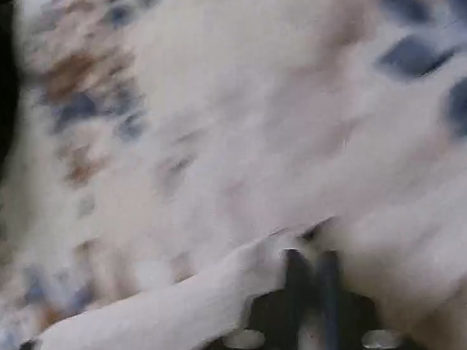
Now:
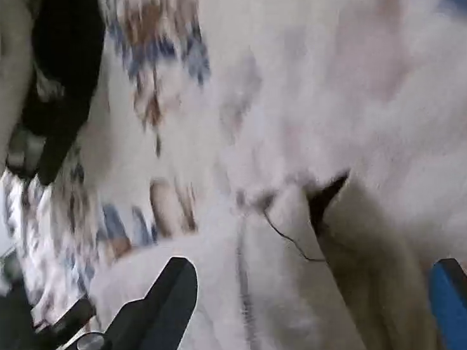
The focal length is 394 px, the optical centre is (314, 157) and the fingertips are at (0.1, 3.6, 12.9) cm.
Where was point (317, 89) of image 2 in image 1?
[259, 148]
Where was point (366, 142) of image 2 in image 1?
[312, 197]
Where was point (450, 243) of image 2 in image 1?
[404, 287]
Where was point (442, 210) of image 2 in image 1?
[393, 257]
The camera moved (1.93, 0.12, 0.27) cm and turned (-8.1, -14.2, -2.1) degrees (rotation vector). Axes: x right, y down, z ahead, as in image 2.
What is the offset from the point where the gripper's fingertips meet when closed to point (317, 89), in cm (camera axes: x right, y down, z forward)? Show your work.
Same point in image 1: (259, 148)
Lens distortion: small
Corrected for the turn = (259, 148) rotated by (8.1, 14.2, 2.1) degrees = (359, 91)
Disparity in x = 359 - 317 = 42 px
Pixels from centre = 359 - 314 = 45 px
Depth = (focal length * move right - pixels from centre * move ahead) / disparity = (394 * 1.93 - 45 * 0.27) / 42 = (760.42 - 12.15) / 42 = 748.27 / 42 = 17.8 cm
Right of the camera = (x - centre x) * depth / focal length = (317 - 314) * 17.8 / 394 = 0.1 cm
Down from the camera = (y - centre y) * depth / focal length = (89 - 157) * 17.8 / 394 = -3.1 cm
Offset = (right, down, depth) - fingertips = (0.1, -3.1, 17.8) - (0.1, 3.6, 12.9) = (0.0, -6.7, 4.9) cm
Between the fingers? no
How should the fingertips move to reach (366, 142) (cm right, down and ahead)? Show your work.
Same point in image 1: (312, 197)
Lens distortion: small
Corrected for the turn = (312, 197) rotated by (8.1, 14.2, 2.1) degrees = (411, 143)
Disparity in x = 411 - 366 = 45 px
Pixels from centre = 411 - 314 = 97 px
Depth = (focal length * move right - pixels from centre * move ahead) / disparity = (394 * 1.93 - 97 * 0.27) / 45 = (760.42 - 26.19) / 45 = 734.23 / 45 = 16.3 cm
Right of the camera = (x - centre x) * depth / focal length = (366 - 314) * 16.3 / 394 = 2.2 cm
Down from the camera = (y - centre y) * depth / focal length = (142 - 157) * 16.3 / 394 = -0.6 cm
Offset = (right, down, depth) - fingertips = (2.2, -0.6, 16.3) - (0.1, 3.6, 12.9) = (2.1, -4.2, 3.4) cm
Between the fingers? no
